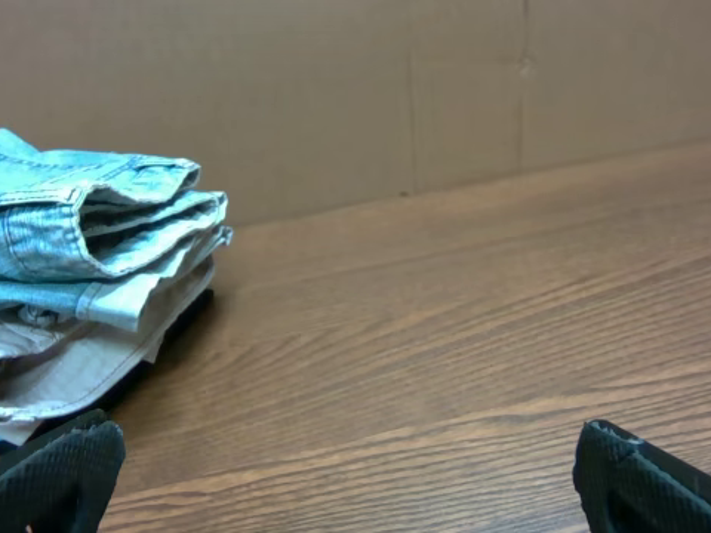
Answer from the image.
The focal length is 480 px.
- the denim @ <54, 231> ahead of fingertips along the approach axis (cm): 15.7
- side shift to align with the denim @ <54, 231> (cm; use signs: + is left): 15.2
